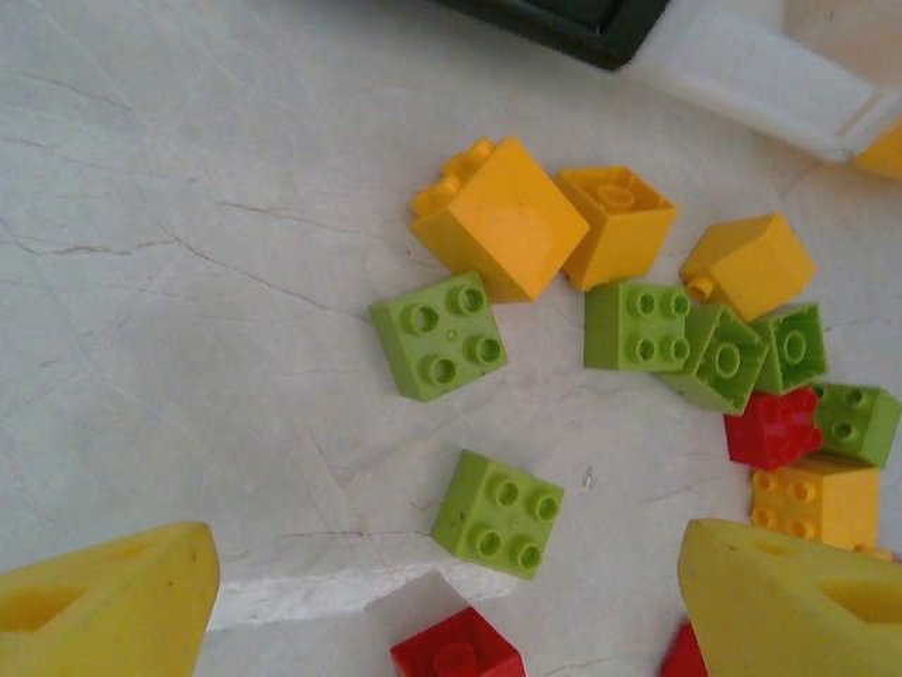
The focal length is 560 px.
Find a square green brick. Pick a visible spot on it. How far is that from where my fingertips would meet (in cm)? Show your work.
Where the fingertips would meet: at (447, 549), depth ≈ 9.3 cm
Square green brick: at (496, 511), depth ≈ 17.4 cm
Ahead = object depth − fingertip depth = 17.4 − 9.3 = 8.1 cm
Right of the fingertips ≈ 1.6 cm
Down from the fingertips ≈ 1.8 cm
Distance = √(ahead² + right² + down²) = √(8.1² + 1.6² + 1.8²) = 8.5 cm
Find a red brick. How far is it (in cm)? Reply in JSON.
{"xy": [454, 652], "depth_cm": 17.1}
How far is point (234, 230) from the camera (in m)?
0.16
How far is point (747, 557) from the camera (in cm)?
7.4
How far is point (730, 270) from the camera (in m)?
0.21
